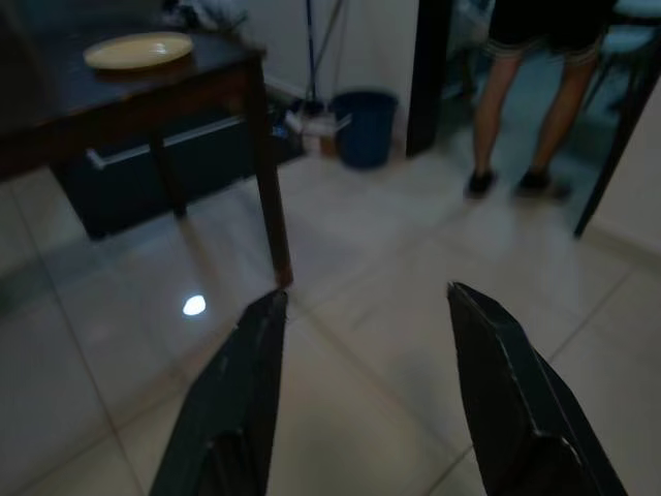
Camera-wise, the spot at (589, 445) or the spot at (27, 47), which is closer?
the spot at (589, 445)
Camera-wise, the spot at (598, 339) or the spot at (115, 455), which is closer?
the spot at (115, 455)
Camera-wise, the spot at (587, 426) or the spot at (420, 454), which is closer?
the spot at (587, 426)
